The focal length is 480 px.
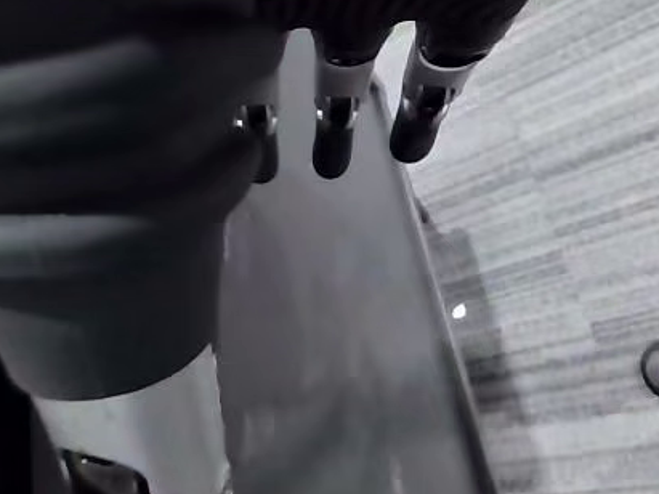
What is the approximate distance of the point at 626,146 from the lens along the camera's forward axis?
0.630 meters

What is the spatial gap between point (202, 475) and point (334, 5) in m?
0.074

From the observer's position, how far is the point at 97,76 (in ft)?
0.134

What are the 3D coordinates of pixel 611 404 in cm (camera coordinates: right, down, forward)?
(30.9, 17.6, 58.0)

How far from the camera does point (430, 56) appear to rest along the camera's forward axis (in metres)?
0.116

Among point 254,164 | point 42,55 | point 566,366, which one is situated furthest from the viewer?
point 566,366

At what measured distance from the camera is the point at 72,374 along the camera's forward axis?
0.056 meters

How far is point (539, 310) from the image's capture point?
0.631 metres

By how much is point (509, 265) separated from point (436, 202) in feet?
0.428

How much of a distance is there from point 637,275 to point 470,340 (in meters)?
0.194

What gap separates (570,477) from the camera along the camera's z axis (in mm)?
580

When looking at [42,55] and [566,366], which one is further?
[566,366]

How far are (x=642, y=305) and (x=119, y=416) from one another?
2.121 feet

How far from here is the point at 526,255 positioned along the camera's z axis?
0.652 meters

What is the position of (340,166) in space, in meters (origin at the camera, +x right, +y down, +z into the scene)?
(0.004, -0.031, 0.187)

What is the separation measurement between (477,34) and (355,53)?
0.023 meters

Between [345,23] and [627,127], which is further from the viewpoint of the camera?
[627,127]

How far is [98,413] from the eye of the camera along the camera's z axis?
5.9 cm

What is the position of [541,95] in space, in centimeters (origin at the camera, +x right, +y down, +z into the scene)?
(27.1, -19.6, 68.7)

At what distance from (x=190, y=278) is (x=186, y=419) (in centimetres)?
2.3

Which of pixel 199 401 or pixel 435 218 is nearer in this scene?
pixel 199 401

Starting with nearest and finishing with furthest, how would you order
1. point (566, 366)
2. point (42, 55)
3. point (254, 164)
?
1. point (42, 55)
2. point (254, 164)
3. point (566, 366)

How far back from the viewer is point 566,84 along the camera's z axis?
675 mm
